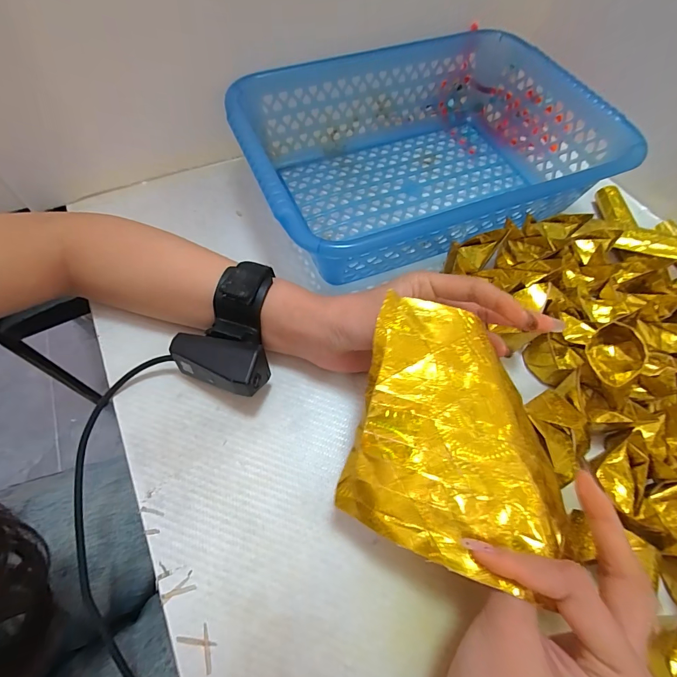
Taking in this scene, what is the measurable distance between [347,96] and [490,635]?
0.458 m

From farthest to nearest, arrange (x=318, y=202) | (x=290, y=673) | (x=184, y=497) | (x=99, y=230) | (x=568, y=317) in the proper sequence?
(x=318, y=202)
(x=568, y=317)
(x=99, y=230)
(x=184, y=497)
(x=290, y=673)

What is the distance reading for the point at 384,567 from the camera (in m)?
0.235

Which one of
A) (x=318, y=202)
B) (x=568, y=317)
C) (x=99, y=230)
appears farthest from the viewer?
(x=318, y=202)

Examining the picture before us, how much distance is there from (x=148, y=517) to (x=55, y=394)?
104.4 centimetres

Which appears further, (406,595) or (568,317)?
(568,317)

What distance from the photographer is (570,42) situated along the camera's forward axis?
47.8 cm

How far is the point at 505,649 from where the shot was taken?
0.536ft

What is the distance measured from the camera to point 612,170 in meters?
0.303

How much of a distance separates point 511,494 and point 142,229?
0.308 m

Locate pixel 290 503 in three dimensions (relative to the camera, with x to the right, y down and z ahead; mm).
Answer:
(-33, 113, 251)

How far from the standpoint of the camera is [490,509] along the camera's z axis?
7.40 inches

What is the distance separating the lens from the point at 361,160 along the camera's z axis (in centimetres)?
42.0

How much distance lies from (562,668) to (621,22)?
25.90 inches

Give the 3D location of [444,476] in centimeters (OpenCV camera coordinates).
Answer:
(5.7, 7.4, 19.6)

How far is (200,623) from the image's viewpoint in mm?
216

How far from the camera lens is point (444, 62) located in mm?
405

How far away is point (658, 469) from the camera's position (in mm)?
238

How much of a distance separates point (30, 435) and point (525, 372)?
4.024 ft

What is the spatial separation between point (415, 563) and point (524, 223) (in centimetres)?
30.6

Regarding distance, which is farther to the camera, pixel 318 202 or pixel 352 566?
pixel 318 202

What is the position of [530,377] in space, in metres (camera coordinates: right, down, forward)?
(0.159, 0.032, 0.303)
